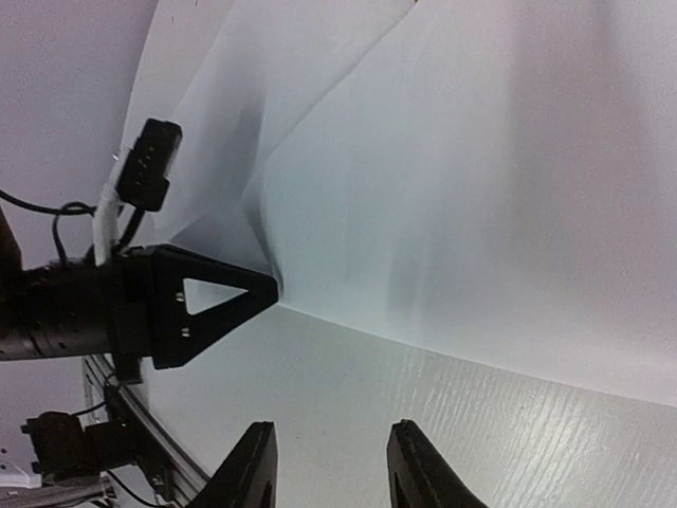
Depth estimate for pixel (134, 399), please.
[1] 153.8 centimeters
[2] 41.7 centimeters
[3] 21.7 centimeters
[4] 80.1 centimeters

[2] 41.7 centimeters

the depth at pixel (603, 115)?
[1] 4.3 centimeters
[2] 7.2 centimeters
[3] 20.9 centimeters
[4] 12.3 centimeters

[4] 12.3 centimeters

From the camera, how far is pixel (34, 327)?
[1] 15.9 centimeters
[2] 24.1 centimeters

[1] 15.9 centimeters

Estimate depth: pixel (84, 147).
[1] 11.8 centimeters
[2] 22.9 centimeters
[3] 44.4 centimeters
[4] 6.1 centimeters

[3] 44.4 centimeters

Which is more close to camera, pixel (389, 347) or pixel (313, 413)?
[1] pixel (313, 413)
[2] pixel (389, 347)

[2] pixel (389, 347)

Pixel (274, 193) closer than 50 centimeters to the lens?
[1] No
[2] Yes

[2] Yes

